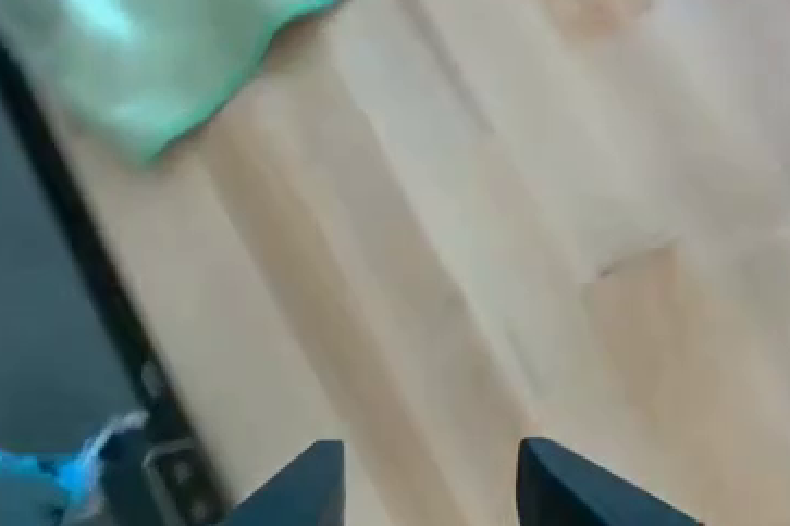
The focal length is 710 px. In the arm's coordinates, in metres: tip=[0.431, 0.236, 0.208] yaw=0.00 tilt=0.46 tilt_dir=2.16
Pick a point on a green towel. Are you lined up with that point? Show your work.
Green towel: at (140, 42)
Where the gripper would land: (536, 409)
Offset right in the image ≈ -0.175 m
Offset up in the image ≈ 0.168 m
Image right, in the arm's axes = (cos(yaw), sin(yaw)) = (cos(0.00), sin(0.00)) = (1.000, 0.000)
Image up, in the arm's axes = (-sin(yaw), cos(yaw)) = (0.000, 1.000)
Move = offset right · image right + offset up · image up = -0.175 · (1.000, 0.000) + 0.168 · (0.000, 1.000) = (-0.175, 0.168) m
New position = tip + move = (0.431, 0.236) + (-0.175, 0.168) = (0.256, 0.404) m
Distance to move = √((-0.175)² + 0.168²) = 0.243 m
Lined up (within 0.02 m)? 0.243 ≥ 0.02, so no
